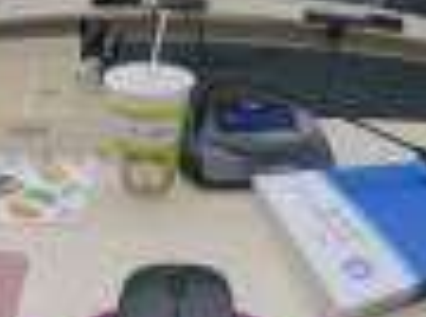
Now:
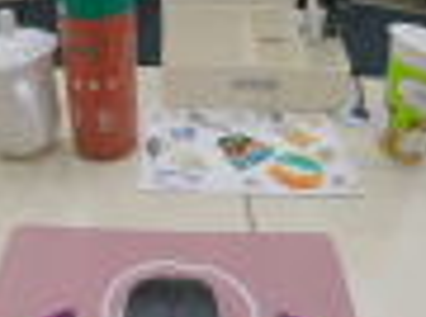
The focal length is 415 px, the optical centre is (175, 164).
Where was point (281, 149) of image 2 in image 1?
[31, 185]
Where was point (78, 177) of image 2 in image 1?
out of view
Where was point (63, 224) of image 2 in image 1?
out of view
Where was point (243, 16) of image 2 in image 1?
[34, 72]
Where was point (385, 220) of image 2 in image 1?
[92, 246]
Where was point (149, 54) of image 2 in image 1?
hidden
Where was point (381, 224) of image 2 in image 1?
[84, 249]
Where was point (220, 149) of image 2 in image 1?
out of view
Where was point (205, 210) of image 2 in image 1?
out of view
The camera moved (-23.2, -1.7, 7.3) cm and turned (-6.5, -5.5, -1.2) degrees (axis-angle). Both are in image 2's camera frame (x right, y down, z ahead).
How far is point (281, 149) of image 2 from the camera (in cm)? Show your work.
Same point in image 1: (31, 185)
Lens distortion: too large to triangulate
Depth ≈ 41.6 cm
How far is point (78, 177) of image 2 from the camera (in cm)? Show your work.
Same point in image 1: out of view, so can't triangulate
Depth ≈ 37.9 cm
